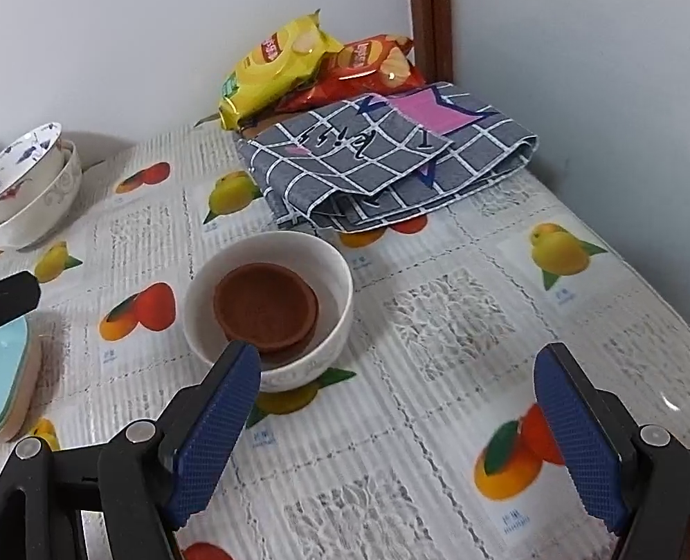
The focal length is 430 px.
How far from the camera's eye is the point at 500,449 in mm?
247

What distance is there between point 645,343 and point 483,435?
0.144 meters

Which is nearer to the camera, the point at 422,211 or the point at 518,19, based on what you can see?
the point at 422,211

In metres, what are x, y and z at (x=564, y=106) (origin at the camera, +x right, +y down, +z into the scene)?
(0.280, -0.221, 0.463)

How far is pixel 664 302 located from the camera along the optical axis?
28.3cm

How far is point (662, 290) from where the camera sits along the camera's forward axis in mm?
422

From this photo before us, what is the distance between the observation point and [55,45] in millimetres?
445

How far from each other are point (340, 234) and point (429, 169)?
110 millimetres

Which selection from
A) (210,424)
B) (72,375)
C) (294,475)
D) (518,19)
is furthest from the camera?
(518,19)

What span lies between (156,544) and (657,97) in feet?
1.611

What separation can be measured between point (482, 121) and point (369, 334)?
26.0 cm

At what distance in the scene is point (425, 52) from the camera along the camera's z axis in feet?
2.153

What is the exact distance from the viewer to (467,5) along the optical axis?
1.776 ft

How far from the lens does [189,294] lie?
0.296 meters

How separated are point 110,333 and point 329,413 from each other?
0.224m

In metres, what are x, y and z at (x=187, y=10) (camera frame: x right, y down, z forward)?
(-0.243, -0.378, 0.499)

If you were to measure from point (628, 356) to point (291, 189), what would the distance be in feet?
0.995

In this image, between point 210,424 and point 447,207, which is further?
point 447,207

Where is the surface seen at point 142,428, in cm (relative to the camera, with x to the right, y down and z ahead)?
(-4.3, 3.2, 7.9)

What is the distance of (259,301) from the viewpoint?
30.1cm

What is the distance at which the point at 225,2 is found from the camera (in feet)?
1.684

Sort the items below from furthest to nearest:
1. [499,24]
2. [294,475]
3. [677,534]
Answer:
[499,24] > [294,475] > [677,534]

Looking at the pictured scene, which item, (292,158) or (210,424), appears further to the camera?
(292,158)
